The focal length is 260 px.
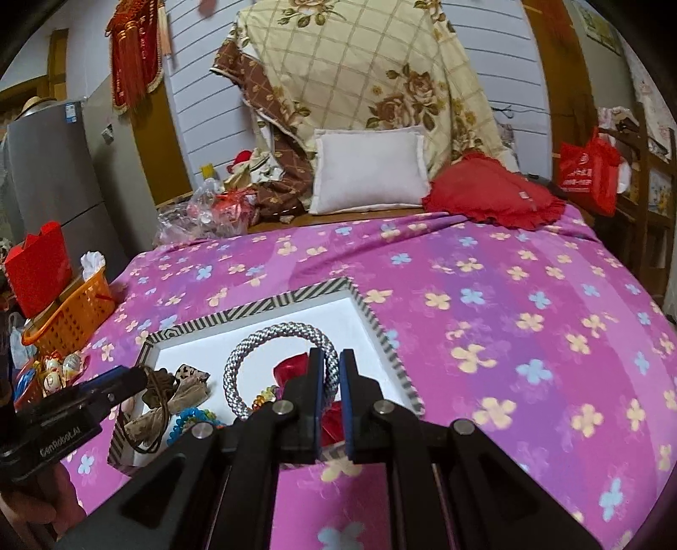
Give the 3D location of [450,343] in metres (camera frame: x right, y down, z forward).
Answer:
(0.143, 0.062, 0.270)

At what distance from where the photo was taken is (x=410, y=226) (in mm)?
490

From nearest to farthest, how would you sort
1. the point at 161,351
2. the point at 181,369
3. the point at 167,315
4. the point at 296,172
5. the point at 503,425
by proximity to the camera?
the point at 503,425 < the point at 181,369 < the point at 161,351 < the point at 167,315 < the point at 296,172

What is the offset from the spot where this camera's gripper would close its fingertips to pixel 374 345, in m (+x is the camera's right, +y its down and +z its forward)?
(0.053, 0.027, 0.157)

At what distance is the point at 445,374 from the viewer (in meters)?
0.239

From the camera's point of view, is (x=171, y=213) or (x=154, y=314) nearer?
(x=154, y=314)

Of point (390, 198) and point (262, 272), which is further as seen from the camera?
point (390, 198)

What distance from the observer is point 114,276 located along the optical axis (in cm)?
109.9

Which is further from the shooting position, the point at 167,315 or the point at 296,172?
the point at 296,172

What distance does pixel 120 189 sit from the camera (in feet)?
4.019

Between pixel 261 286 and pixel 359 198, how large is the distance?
0.515m

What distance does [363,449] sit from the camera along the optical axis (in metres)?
0.062

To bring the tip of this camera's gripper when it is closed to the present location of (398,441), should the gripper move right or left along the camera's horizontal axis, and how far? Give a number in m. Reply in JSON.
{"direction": "right", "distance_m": 0.018}

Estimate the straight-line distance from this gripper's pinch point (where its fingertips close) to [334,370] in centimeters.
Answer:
1.5

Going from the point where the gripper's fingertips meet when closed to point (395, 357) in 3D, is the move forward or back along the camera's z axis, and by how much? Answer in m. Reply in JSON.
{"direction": "forward", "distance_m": 0.101}

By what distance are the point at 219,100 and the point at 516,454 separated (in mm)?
1422

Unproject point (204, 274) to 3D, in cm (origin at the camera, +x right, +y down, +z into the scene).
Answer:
(-28.1, -3.3, 55.0)

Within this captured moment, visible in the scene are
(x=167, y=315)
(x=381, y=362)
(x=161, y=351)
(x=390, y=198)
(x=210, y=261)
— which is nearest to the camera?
(x=381, y=362)

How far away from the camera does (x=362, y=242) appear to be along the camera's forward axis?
47.2 cm

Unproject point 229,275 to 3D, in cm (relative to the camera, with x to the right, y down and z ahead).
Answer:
(-20.9, -2.9, 53.1)

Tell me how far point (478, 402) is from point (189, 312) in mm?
444

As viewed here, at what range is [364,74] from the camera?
679 millimetres

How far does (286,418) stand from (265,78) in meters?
1.036

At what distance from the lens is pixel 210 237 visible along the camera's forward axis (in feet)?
2.720

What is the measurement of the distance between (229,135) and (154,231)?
818 mm

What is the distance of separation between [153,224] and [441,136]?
1.617m

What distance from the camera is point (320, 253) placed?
472 millimetres
